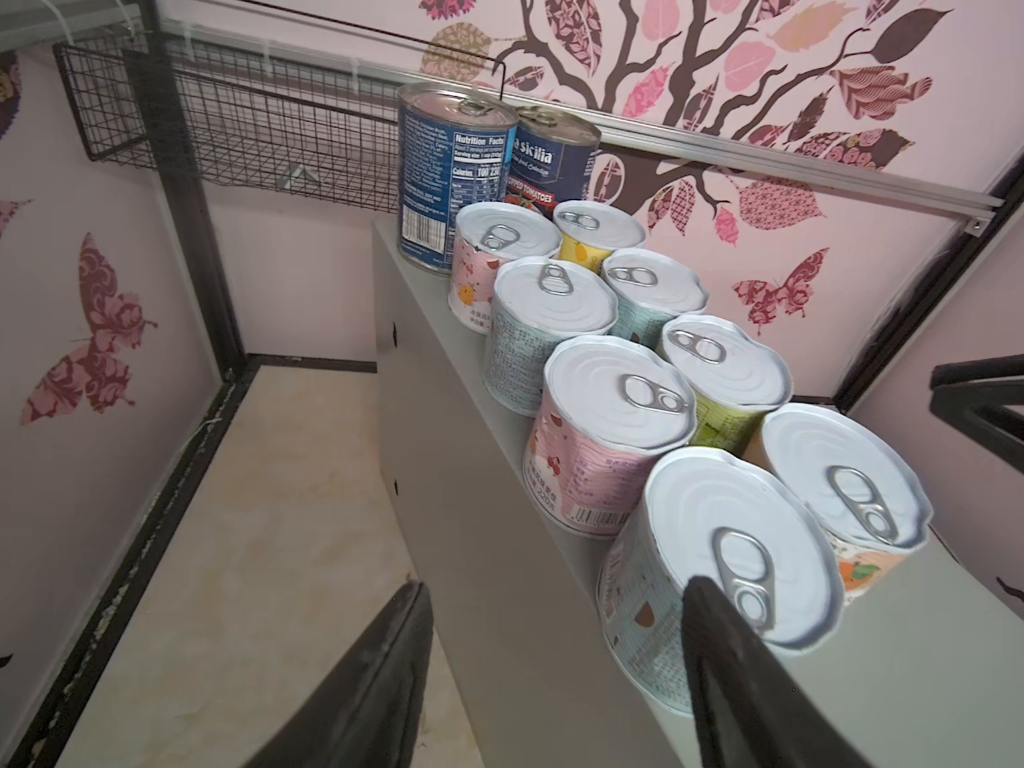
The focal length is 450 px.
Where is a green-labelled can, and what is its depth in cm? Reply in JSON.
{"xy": [739, 374], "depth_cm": 24.3}
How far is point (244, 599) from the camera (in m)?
0.472
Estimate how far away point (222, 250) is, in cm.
62.8
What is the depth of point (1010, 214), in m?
0.735
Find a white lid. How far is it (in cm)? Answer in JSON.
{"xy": [810, 438], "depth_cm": 21.5}
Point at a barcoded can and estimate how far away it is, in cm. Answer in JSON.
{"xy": [614, 416], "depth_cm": 19.8}
